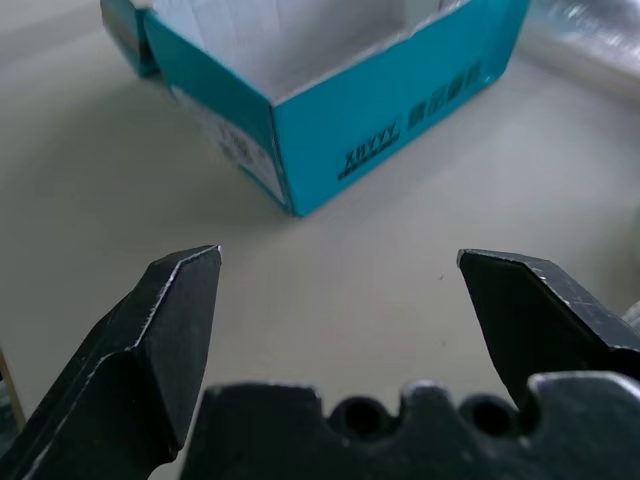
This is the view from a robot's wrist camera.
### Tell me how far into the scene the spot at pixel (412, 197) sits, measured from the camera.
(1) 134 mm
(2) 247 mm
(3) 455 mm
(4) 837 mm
2

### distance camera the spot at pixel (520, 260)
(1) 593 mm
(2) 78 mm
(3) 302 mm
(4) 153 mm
2

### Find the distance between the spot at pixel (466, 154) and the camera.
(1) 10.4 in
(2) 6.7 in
1

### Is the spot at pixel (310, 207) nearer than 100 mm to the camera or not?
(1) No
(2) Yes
1

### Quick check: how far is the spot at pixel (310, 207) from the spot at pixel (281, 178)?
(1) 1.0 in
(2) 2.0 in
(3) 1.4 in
3

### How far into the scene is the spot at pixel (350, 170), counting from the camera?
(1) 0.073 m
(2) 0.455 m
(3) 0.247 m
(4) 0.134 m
3

